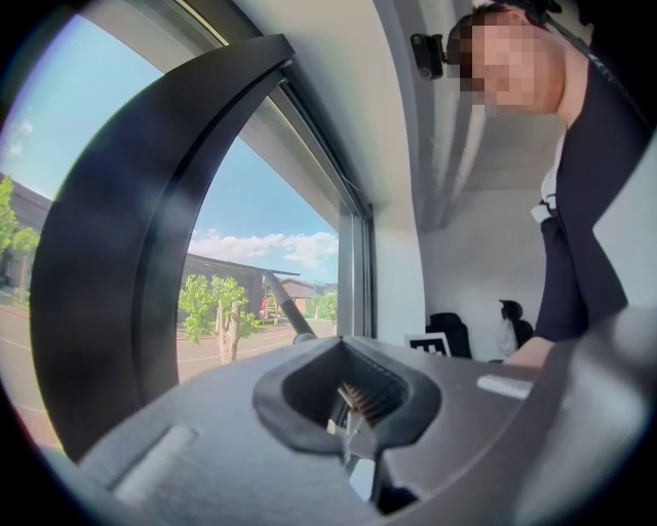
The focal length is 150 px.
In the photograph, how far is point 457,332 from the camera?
3.530 ft

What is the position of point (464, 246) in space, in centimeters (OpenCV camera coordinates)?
(132.9, -15.4, 133.7)

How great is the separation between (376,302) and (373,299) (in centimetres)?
2.5

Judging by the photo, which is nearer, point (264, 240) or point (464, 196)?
point (264, 240)

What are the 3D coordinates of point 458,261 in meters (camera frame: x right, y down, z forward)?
(1.238, 0.006, 1.338)

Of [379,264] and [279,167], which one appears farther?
[379,264]

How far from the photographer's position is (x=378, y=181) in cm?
72.6

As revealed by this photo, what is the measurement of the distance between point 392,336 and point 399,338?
3.7 centimetres

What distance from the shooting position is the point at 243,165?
364 millimetres

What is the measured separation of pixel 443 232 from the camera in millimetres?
1457

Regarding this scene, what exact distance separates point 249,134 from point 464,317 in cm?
192.1

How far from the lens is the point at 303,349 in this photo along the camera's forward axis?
0.08 m

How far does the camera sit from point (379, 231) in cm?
87.7

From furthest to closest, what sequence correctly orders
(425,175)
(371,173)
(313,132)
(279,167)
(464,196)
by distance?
(464,196) → (425,175) → (371,173) → (279,167) → (313,132)

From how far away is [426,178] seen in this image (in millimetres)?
891

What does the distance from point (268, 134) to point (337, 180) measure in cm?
29.9

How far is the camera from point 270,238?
18.64 inches

